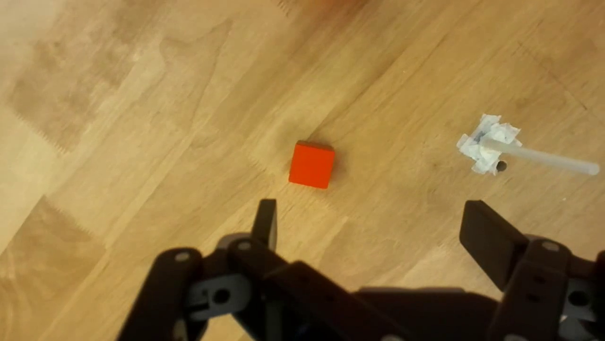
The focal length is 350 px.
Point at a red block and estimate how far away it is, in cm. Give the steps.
Location: (311, 165)
Edges: (307, 185), (316, 142)
Size in pixels = sqrt((316 - 307)^2 + (185 - 142)^2) = 44 px
True size ≈ 3.6 cm
Distance = focal length * true size / size in pixels = 350 * 3.6 / 44 = 28.6 cm
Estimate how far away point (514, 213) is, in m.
0.312
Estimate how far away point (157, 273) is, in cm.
10.0
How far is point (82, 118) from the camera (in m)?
0.308
